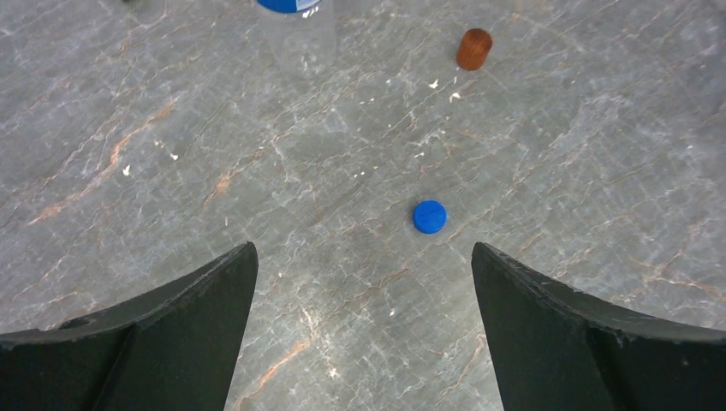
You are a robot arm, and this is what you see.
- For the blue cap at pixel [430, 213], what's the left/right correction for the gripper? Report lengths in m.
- right by 0.06 m
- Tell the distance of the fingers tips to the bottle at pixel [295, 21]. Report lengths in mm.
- 223 mm
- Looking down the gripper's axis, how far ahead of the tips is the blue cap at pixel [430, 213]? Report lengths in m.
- 0.13 m
